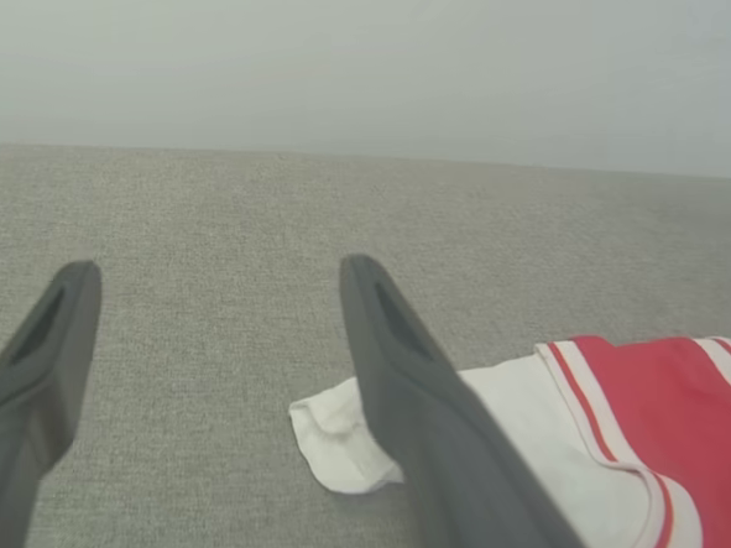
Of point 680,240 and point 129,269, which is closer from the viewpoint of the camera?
point 129,269

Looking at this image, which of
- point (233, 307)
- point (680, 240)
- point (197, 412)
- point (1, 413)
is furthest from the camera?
point (680, 240)

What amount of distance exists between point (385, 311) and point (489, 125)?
61.0 cm

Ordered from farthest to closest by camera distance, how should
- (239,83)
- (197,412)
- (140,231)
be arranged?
1. (239,83)
2. (140,231)
3. (197,412)

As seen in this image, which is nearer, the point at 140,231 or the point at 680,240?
the point at 140,231

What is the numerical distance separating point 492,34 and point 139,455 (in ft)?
1.743

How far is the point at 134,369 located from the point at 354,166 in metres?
0.249

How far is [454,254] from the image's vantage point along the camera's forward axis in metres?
0.360

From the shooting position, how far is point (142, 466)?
21.3 cm

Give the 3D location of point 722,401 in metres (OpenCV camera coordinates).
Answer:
(0.151, 0.054, 0.293)

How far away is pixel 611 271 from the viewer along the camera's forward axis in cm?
37.8

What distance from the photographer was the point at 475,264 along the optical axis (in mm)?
355

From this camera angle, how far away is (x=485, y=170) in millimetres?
481

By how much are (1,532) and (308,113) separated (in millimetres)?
582

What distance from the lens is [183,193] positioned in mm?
366

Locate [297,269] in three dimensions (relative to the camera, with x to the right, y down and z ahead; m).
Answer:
(-0.037, -0.003, 0.319)

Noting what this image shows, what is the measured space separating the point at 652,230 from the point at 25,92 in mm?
540

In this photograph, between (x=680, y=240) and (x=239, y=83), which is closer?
(x=680, y=240)

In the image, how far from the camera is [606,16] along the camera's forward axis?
0.620 meters

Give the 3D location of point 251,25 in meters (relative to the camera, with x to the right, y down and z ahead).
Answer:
(-0.105, -0.232, 0.540)

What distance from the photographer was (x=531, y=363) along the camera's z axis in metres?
0.292

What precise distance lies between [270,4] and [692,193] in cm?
37.9

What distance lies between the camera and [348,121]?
626mm
